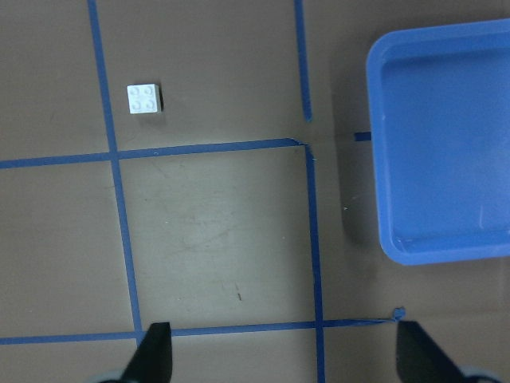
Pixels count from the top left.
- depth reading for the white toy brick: 43.3 cm
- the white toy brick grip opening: 3.6 cm
